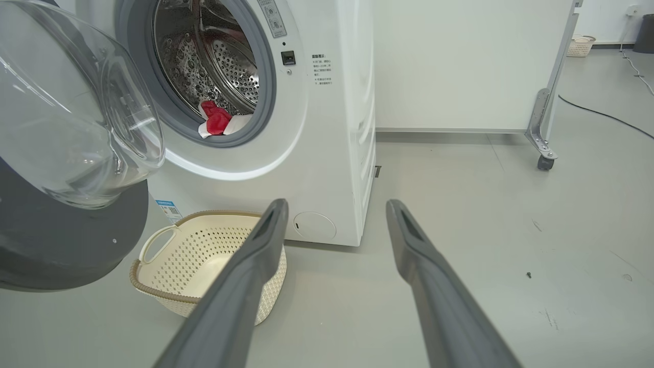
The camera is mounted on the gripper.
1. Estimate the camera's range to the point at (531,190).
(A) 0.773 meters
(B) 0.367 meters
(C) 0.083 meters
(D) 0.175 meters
(A) 0.773 meters
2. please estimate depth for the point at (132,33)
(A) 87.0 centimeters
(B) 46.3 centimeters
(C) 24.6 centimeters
(B) 46.3 centimeters
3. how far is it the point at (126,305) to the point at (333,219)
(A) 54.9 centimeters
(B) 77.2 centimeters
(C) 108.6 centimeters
(A) 54.9 centimeters
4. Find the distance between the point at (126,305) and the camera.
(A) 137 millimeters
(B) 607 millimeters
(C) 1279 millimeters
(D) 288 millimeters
(B) 607 millimeters
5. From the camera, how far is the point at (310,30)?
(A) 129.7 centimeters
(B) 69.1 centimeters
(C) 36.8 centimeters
(C) 36.8 centimeters
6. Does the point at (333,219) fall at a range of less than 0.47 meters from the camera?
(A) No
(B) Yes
(A) No
